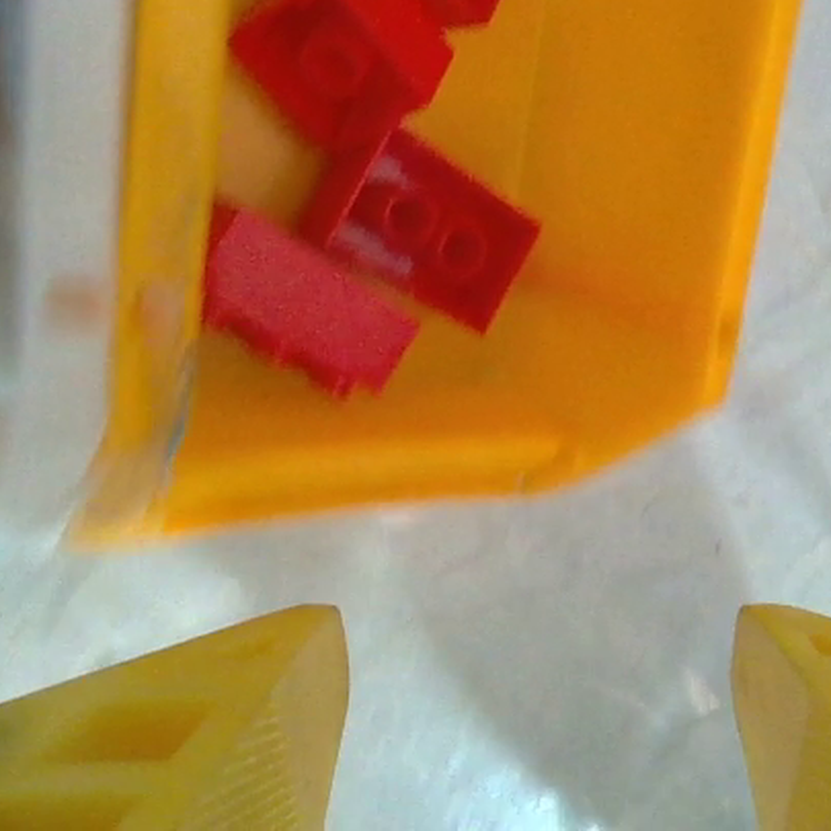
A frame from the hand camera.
Q1. how far from the white container at (64, 154) are the gripper tips right now
Use inches. Round it.
A1. 3

Q2. What's the along-axis gap between the gripper tips and the yellow-orange container at (649, 154), in inches? Round it.
A2. 5

Q3. left or right to line up w/ the yellow-orange container at (649, 154)?
A3. right

